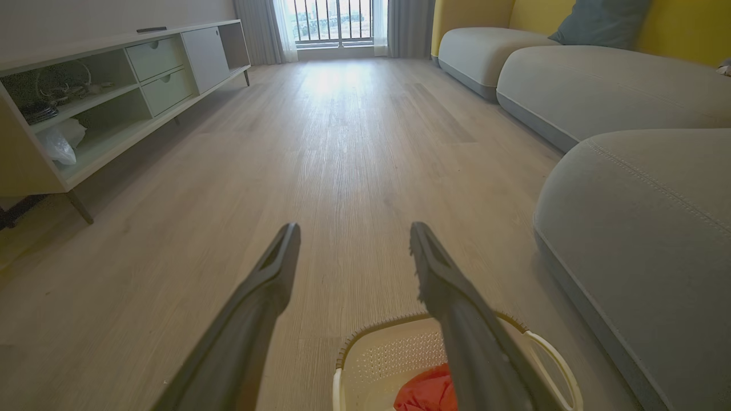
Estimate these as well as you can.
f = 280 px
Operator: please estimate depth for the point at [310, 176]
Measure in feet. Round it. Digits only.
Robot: 4
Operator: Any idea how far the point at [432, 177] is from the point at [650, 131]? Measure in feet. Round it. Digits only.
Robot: 2
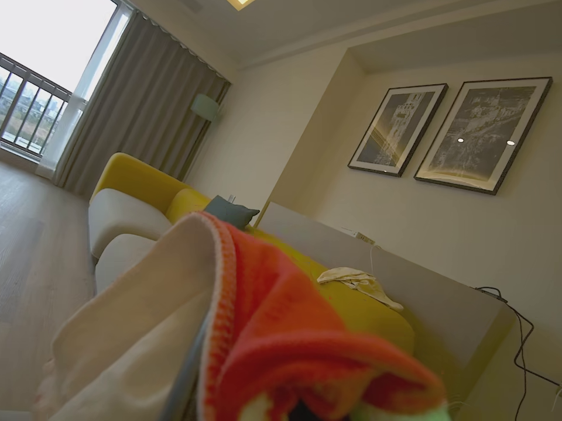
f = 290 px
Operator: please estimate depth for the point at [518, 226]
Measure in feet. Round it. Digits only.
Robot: 4
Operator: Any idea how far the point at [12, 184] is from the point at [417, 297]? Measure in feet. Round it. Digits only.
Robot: 9
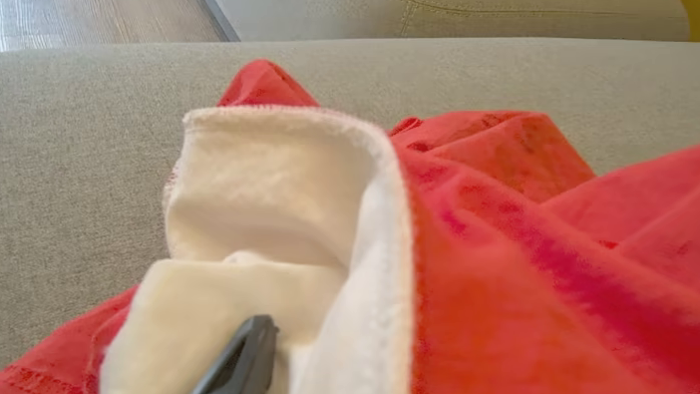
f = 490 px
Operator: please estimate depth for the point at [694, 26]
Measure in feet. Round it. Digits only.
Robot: 2
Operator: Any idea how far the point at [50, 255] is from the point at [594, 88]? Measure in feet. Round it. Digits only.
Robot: 1
